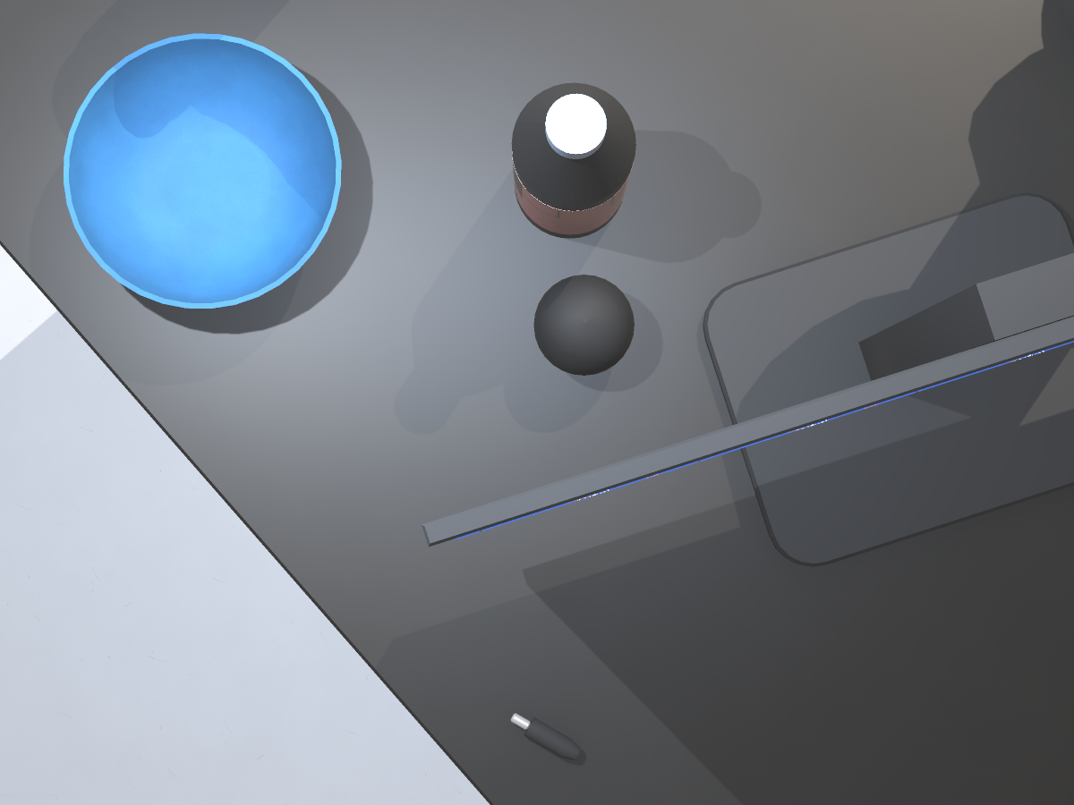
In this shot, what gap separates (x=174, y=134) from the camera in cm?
102.1

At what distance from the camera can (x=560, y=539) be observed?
101.3 centimetres

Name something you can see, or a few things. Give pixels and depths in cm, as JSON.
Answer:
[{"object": "ball", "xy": [583, 325], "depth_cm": 96.3}, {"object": "bottle", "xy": [572, 159], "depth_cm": 88.1}]

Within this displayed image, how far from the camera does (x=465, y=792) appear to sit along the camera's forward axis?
1.651m

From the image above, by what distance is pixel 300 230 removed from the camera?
1.004m

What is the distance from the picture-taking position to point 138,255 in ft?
3.285

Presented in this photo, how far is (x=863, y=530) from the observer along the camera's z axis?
1.003 m

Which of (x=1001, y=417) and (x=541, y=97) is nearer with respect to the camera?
(x=541, y=97)

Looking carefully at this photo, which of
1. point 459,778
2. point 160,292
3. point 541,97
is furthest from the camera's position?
point 459,778

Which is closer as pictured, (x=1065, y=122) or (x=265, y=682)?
(x=1065, y=122)

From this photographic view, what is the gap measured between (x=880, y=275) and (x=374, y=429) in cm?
30.5

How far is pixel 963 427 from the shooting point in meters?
1.007

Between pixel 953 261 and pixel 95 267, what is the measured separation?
1.629 feet

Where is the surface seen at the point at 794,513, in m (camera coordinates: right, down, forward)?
(0.147, 0.064, 1.004)

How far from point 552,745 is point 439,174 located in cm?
33.5

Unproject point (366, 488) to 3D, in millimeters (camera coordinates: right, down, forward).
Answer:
(-98, 50, 1015)

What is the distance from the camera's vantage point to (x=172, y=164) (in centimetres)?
102.1

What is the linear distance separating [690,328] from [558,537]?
14.3 centimetres
